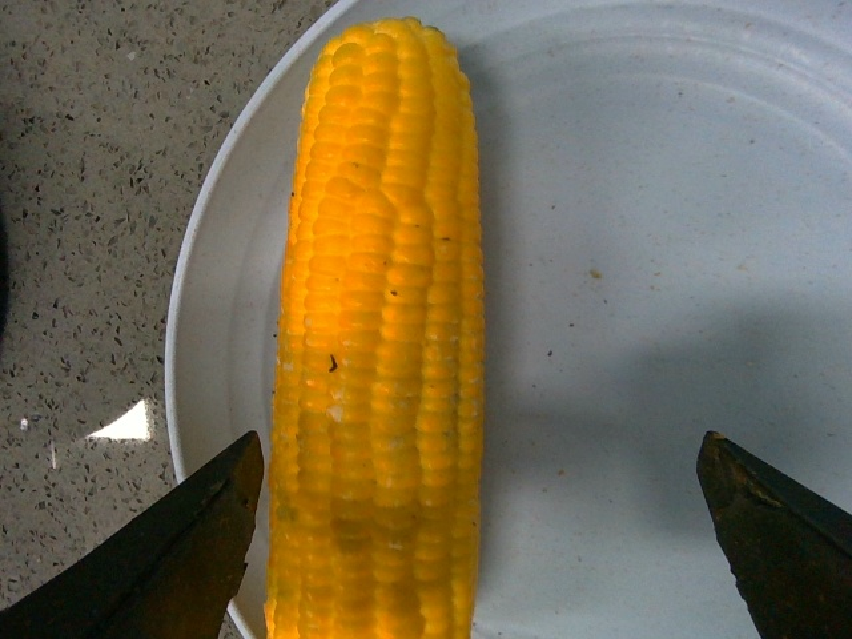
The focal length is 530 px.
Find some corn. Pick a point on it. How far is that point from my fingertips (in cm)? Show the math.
Where the fingertips would meet: at (468, 445), depth: about 10.0 cm
Corn: at (377, 406), depth: about 10.1 cm
Ahead = object depth - fingertip depth = 10.1 - 10.0 = 0.1 cm
Right of the fingertips: about -1.7 cm
Down from the fingertips: about -0.7 cm
Total distance = sqrt(ahead^2 + right^2 + down^2) = sqrt(0.1^2 + (-1.7)^2 + (-0.7)^2) = 1.8 cm
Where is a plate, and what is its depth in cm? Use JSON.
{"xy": [667, 140], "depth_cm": 13.2}
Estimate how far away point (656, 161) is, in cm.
13.2
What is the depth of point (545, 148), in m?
0.136
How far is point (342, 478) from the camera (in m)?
0.101
